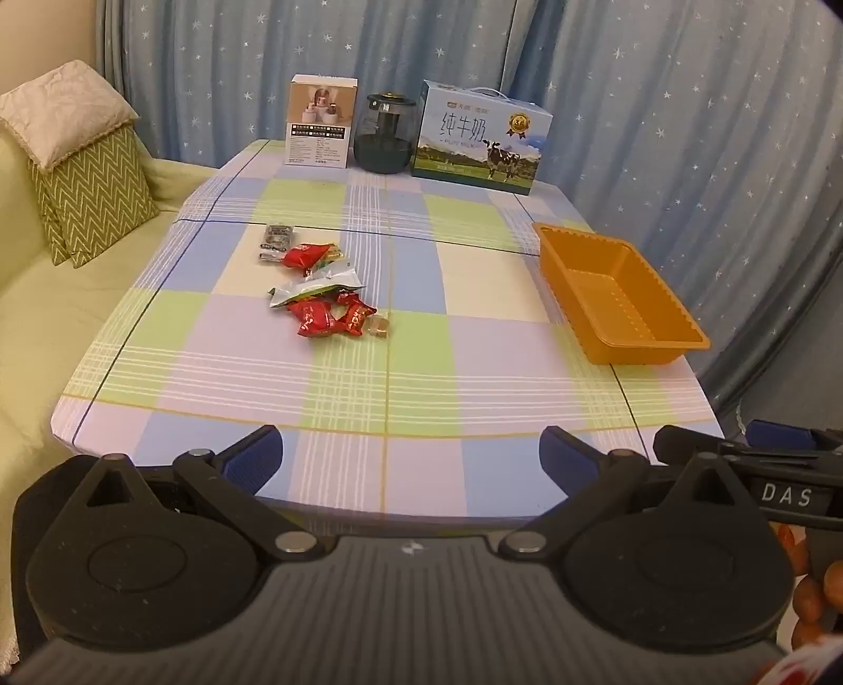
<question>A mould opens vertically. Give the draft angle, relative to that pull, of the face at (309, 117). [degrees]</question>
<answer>2</answer>
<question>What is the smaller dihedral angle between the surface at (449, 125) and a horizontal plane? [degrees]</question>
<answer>87</answer>
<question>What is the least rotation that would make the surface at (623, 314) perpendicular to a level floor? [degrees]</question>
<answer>88</answer>
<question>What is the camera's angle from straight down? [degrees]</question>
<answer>46</answer>
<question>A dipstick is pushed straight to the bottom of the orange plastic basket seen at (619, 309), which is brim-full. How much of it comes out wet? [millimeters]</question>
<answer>66</answer>
